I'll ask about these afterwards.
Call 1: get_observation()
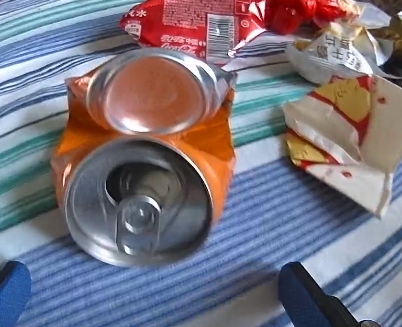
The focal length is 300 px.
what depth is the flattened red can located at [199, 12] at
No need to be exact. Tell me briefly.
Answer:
Estimated at 19 centimetres.
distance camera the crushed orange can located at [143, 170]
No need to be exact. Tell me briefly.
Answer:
9 centimetres or so.
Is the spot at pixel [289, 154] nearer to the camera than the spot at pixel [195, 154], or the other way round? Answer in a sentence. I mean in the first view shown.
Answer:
The nearer one is the spot at pixel [195, 154].
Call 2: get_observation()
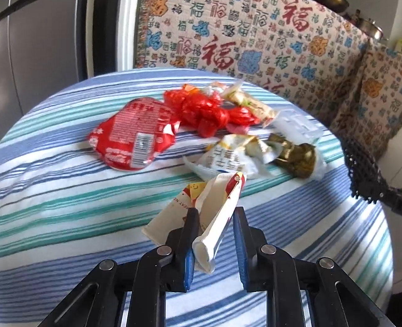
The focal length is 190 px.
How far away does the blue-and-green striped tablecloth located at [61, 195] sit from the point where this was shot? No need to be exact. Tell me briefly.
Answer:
Roughly 16 centimetres.
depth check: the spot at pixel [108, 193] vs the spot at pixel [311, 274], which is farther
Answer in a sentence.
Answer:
The spot at pixel [108, 193] is the farther one.
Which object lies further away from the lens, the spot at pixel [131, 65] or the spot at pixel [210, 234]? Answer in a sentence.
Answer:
That would be the spot at pixel [131, 65].
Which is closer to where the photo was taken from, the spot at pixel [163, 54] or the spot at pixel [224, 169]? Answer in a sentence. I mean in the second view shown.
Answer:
The spot at pixel [224, 169] is in front.
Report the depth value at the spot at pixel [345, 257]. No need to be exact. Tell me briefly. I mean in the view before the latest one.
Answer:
13 centimetres from the camera.
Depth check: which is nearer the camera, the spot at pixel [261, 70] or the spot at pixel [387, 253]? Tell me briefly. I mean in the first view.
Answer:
Looks like the spot at pixel [387, 253].
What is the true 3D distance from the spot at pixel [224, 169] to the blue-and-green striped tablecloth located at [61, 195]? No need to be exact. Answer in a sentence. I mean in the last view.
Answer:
I get 17 centimetres.
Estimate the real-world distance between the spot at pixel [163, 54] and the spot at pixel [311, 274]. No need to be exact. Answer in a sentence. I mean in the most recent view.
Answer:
It's about 72 centimetres.
